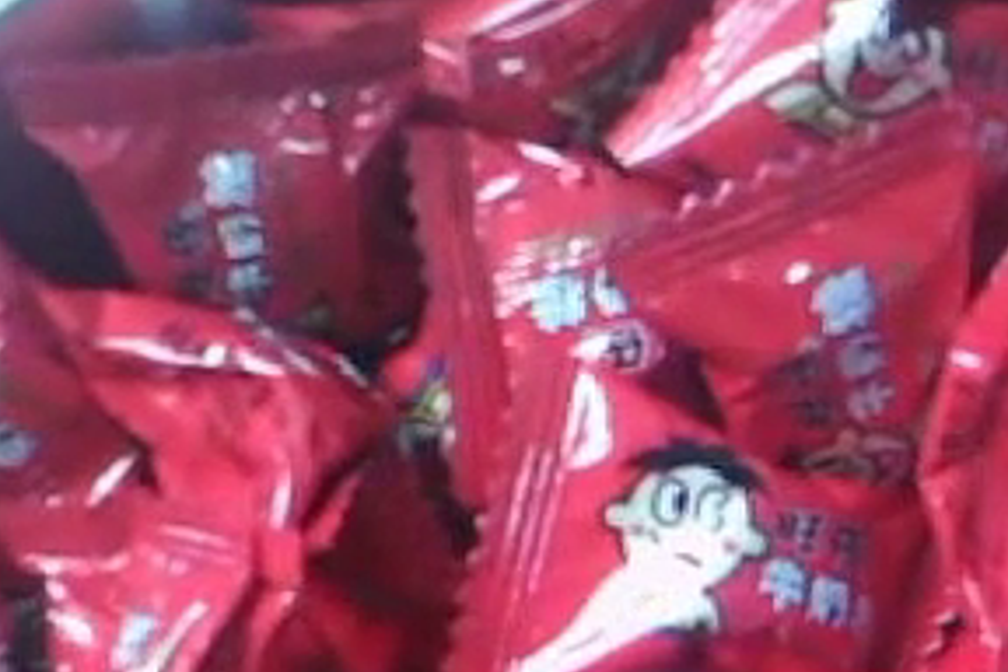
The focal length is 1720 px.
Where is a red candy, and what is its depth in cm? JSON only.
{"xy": [232, 166], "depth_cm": 14.2}
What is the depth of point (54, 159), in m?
0.144
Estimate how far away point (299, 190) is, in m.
0.143
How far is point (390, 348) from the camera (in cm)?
15.5
